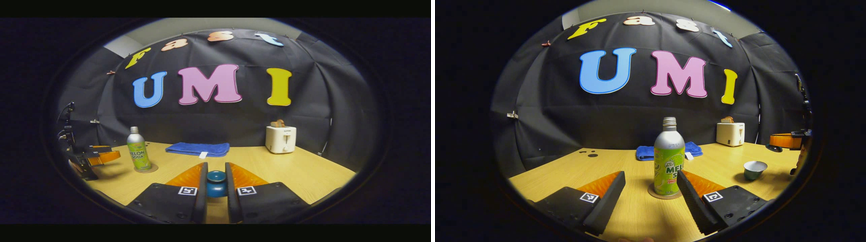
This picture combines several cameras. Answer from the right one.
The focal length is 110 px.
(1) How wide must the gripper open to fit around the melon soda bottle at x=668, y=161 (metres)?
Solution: 0.049 metres.
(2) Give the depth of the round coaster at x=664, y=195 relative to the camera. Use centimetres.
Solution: 16.5 centimetres.
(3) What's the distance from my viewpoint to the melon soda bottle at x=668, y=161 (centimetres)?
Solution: 15.9 centimetres.
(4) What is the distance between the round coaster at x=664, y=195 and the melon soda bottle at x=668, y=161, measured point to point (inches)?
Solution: 3.5 inches.
